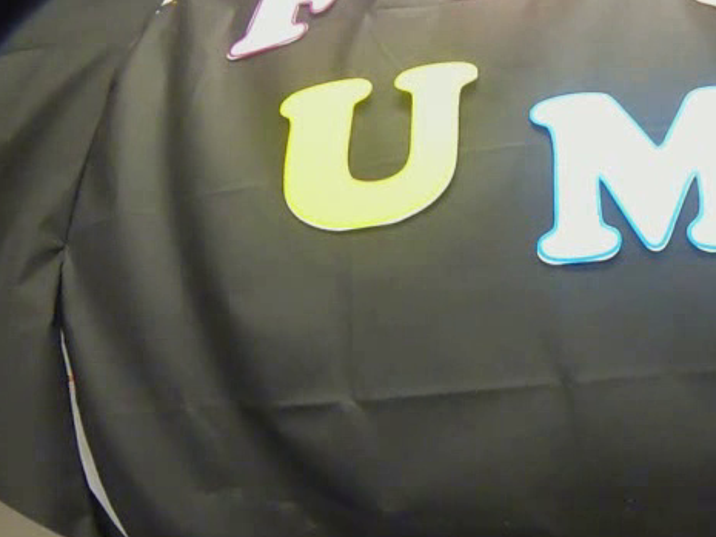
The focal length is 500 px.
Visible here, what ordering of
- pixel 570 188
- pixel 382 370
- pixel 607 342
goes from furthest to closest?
1. pixel 382 370
2. pixel 570 188
3. pixel 607 342

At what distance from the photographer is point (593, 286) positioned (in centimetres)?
60.6

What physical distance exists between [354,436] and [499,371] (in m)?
0.25

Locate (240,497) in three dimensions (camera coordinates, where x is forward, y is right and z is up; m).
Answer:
(0.791, -0.241, -0.412)

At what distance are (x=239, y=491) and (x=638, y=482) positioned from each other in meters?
0.66

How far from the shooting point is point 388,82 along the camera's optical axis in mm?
827

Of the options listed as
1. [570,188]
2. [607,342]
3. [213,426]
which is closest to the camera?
[607,342]

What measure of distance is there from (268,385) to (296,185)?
1.178ft

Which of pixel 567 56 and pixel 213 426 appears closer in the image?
pixel 567 56

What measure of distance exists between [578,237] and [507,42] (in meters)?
0.43

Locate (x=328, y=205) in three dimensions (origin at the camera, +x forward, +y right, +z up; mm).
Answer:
(809, -53, 114)

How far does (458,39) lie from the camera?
0.80m

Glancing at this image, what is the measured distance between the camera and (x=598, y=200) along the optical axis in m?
0.63

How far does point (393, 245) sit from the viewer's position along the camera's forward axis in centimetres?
75.0

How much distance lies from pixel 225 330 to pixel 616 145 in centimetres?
67.2

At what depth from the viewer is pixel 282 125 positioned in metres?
0.87

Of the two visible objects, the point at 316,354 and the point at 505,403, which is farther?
the point at 316,354

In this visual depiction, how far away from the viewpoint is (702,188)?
55.4 cm

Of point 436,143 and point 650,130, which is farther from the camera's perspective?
point 436,143

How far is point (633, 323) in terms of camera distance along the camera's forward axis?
571 mm

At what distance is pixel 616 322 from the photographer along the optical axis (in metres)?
0.58

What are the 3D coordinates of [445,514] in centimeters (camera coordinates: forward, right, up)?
(64.2, 10.3, -40.1)

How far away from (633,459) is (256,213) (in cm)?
73.3
